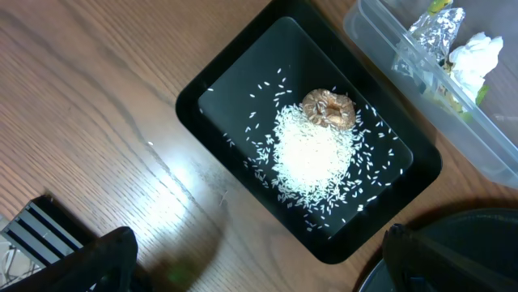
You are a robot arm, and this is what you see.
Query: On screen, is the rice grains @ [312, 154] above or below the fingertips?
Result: Above.
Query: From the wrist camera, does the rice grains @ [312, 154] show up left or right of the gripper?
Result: Right.
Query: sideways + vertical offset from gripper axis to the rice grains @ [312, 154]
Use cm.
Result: Right 6.4 cm, then down 8.1 cm.
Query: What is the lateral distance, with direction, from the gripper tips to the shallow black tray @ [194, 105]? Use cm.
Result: Left 8.0 cm.
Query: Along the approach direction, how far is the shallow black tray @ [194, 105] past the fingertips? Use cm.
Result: 23.8 cm.
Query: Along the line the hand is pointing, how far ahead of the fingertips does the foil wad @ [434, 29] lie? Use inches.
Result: 9.9 in.
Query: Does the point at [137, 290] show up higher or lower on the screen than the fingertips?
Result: Lower.
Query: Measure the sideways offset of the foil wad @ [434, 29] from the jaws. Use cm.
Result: Right 19.6 cm.
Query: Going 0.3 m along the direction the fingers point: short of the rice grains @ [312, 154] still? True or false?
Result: False.
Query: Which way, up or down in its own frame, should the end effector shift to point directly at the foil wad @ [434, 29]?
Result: Up.
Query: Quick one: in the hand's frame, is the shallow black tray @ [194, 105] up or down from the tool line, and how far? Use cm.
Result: Down 2.4 cm.
